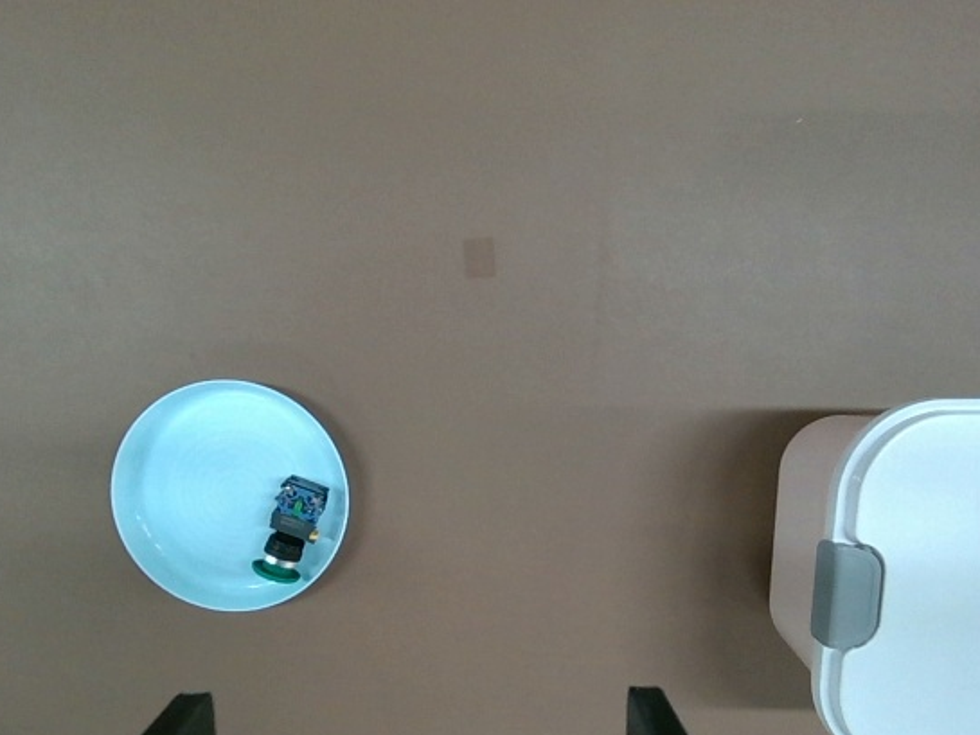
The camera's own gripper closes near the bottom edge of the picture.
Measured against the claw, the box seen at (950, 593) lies right.
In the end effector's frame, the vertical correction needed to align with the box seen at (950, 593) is 5.2 cm down.
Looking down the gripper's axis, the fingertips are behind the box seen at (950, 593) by 24.6 cm.
